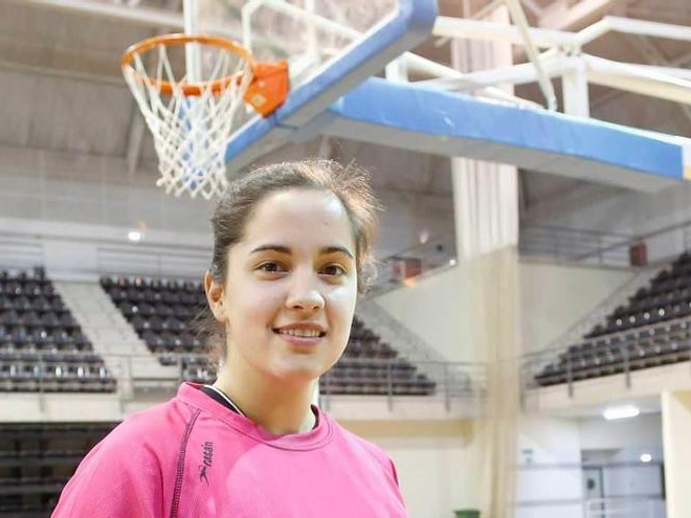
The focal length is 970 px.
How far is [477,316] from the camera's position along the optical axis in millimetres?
13559

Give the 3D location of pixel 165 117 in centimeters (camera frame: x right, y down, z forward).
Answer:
(-122, -96, 662)

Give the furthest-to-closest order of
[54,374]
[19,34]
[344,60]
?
[19,34], [54,374], [344,60]

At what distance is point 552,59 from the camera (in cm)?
623

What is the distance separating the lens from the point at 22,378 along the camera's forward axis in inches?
503

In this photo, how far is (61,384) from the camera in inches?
502

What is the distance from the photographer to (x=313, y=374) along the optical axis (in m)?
1.39

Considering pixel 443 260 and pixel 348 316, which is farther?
pixel 443 260

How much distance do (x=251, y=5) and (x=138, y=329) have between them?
1008 centimetres

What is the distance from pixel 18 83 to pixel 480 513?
1026cm

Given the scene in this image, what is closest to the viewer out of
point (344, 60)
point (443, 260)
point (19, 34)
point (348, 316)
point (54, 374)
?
point (348, 316)

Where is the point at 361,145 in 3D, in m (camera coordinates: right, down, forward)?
(0.31, -2.18, 18.73)

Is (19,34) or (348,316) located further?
(19,34)

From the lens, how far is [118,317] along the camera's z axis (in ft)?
51.6

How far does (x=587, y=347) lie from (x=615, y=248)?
320 cm

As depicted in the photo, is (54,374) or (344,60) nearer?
(344,60)

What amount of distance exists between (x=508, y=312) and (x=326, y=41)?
314 inches

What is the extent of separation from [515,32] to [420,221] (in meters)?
14.1

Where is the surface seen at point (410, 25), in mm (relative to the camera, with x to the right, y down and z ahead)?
(320, -1141, 4748)

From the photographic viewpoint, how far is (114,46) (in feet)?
53.2

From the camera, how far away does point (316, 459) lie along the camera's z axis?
1.46 metres

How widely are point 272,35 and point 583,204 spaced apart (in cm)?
1380

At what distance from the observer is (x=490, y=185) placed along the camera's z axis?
44.1ft
